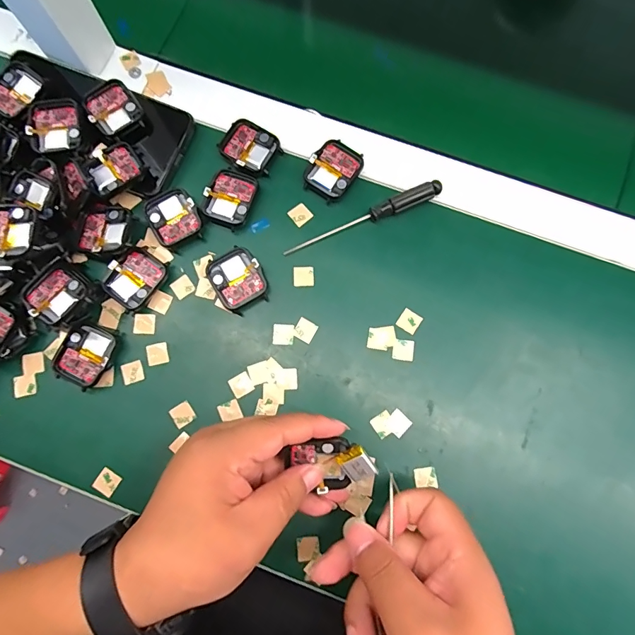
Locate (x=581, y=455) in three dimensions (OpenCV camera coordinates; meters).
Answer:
(0.191, 0.100, 0.297)

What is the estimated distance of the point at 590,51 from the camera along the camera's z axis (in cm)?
180.0

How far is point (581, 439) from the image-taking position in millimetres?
300

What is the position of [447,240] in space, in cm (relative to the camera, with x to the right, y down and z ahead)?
(10.2, -6.1, 32.3)

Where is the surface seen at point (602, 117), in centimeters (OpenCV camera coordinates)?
(120.8, -84.6, 173.5)

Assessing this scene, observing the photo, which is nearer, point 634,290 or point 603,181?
point 634,290

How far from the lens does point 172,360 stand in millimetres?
309

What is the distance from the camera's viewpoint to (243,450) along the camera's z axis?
0.227 metres

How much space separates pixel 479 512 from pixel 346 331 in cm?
15.8

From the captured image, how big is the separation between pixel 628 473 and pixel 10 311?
1.518 ft

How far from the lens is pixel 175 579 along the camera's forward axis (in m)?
0.210

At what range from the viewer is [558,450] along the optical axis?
0.297 meters

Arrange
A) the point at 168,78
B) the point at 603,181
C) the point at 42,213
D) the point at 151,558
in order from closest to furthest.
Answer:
the point at 151,558
the point at 42,213
the point at 168,78
the point at 603,181

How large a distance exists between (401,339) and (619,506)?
0.191 m

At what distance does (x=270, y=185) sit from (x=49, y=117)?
6.79 inches

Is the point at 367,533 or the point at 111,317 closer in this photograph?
the point at 367,533

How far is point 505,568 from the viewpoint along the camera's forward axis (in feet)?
0.925

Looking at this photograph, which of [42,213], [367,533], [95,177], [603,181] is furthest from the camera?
[603,181]

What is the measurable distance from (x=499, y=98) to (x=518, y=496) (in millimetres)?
1352

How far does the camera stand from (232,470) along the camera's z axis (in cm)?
22.3

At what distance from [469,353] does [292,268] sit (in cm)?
15.0

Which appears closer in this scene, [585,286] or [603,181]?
[585,286]

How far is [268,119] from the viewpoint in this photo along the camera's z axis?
0.338 metres
